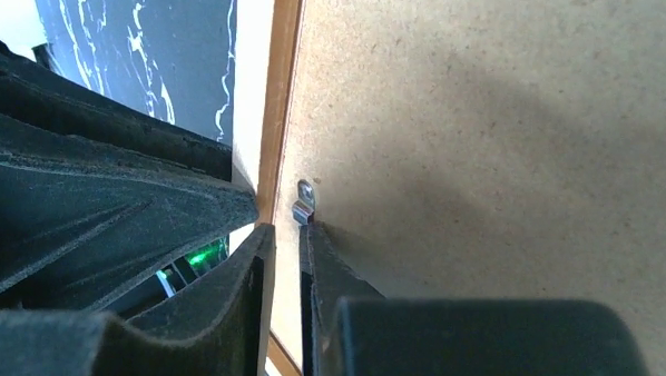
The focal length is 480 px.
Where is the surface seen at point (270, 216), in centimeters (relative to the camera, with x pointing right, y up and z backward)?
(-2.2, -1.0, -16.8)

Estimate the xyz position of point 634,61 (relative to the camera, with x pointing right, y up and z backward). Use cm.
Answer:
(4.1, 1.7, -6.7)

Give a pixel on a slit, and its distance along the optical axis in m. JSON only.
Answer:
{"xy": [305, 196], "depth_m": 0.146}

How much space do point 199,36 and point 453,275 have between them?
0.442ft

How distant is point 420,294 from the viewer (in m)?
0.121

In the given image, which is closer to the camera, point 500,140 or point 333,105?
point 500,140

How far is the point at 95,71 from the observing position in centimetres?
34.4

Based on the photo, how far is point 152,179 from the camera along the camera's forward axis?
0.126 metres

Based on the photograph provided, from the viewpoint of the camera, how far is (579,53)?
0.071 metres

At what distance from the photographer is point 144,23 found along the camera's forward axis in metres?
0.227

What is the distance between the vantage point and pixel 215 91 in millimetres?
194

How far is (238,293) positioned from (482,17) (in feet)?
0.212

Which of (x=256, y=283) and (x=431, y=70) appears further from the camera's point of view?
(x=256, y=283)

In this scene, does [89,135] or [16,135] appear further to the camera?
[89,135]

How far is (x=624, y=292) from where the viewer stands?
8.0 cm

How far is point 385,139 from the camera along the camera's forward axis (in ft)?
0.357

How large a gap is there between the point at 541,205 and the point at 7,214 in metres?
0.124

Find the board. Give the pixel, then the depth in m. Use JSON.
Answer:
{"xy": [528, 71], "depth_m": 0.077}

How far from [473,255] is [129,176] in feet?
0.280
